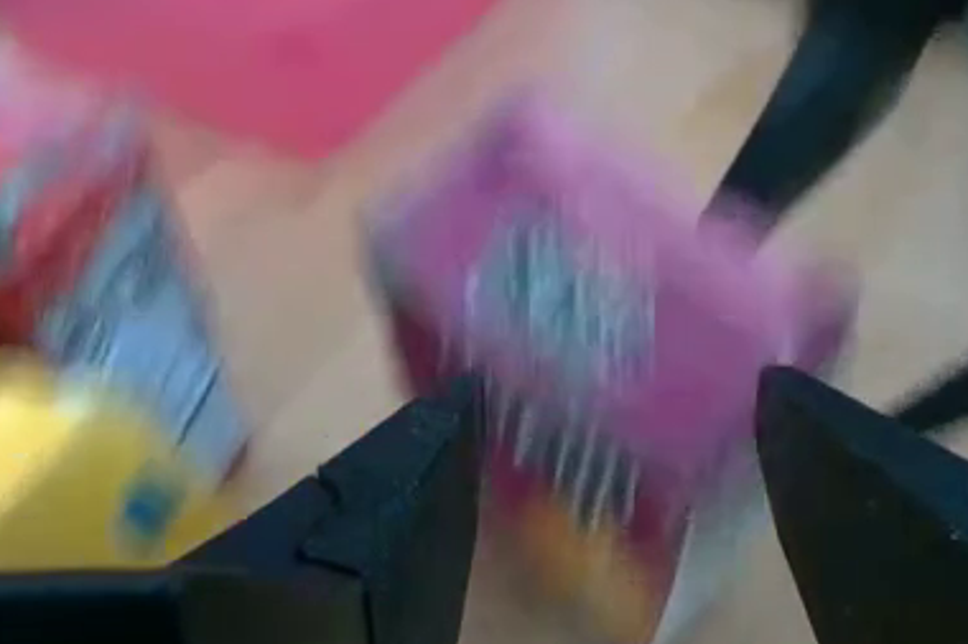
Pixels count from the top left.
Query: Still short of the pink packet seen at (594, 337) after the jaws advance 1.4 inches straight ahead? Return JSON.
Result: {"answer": false}
